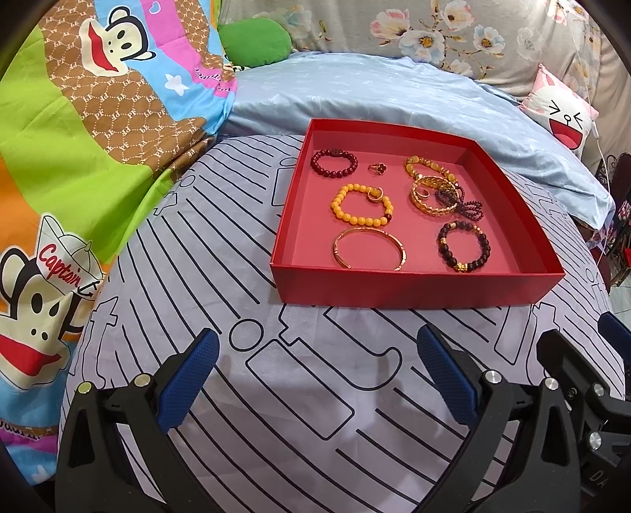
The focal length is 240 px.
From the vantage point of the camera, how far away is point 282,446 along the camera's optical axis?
0.379 feet

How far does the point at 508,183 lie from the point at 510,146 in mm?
285

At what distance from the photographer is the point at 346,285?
0.480ft

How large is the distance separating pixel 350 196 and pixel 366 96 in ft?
1.001

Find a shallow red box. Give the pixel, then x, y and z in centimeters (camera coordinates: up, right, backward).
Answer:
(410,285), at (-1.8, 5.9, -14.2)

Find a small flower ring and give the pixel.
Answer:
(377, 168)

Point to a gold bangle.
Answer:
(368, 249)

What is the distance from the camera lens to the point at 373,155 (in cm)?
30.8

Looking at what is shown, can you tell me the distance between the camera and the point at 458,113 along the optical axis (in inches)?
15.47

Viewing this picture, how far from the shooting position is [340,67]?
64.0 centimetres

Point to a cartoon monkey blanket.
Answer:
(79, 138)

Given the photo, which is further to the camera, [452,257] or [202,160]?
[202,160]

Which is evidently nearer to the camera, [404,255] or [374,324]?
[374,324]

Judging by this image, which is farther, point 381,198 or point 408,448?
point 381,198

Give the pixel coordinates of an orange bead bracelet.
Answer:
(361, 205)

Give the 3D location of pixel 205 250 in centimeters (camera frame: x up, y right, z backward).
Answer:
(0.5, -10.3, -21.1)

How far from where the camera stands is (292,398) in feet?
0.446

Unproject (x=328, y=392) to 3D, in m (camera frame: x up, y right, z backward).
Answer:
(-0.087, 0.008, -0.138)

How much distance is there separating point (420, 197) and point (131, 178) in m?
0.367

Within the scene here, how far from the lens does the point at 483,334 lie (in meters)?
0.152

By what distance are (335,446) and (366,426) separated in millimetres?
24

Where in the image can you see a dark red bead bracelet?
(334, 161)

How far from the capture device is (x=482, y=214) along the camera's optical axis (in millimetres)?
221
